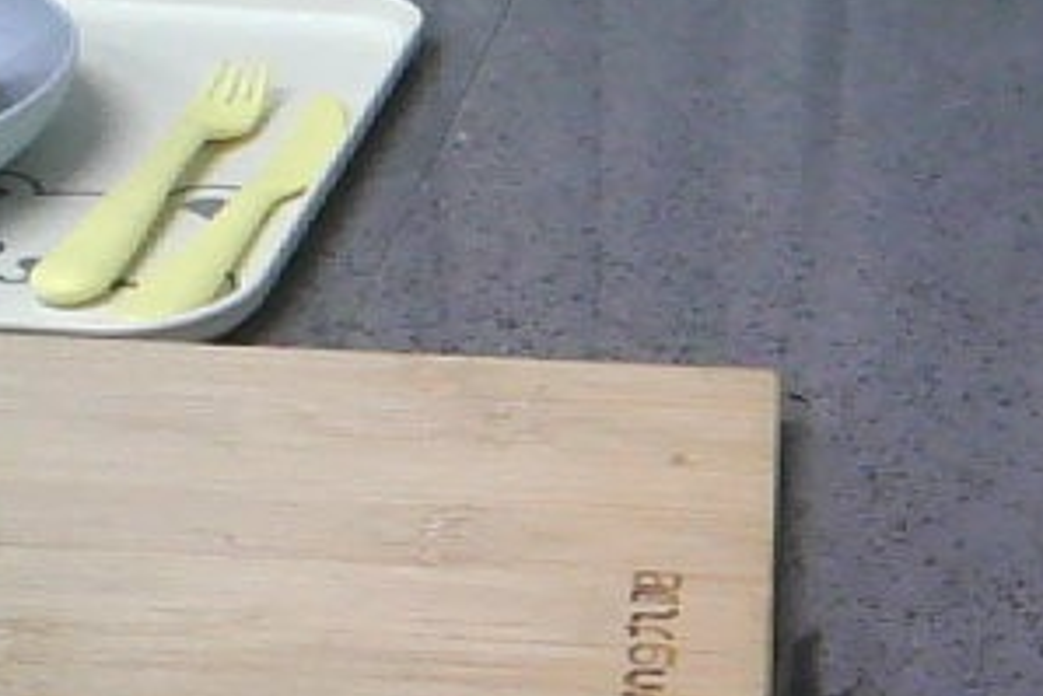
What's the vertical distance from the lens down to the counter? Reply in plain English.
The camera is at 238 mm.
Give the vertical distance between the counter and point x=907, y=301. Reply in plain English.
It's 0 mm up.
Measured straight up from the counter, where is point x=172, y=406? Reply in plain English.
Its height is 16 mm.
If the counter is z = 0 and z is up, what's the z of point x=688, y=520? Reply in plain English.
It's 17 mm up.
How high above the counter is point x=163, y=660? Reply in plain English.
Its height is 16 mm.
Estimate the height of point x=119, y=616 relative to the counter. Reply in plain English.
It's 16 mm up.
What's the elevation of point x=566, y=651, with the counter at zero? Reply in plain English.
It's 17 mm up.
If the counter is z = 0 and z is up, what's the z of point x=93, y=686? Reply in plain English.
It's 16 mm up.
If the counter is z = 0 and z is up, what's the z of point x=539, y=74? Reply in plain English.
It's 0 mm up.
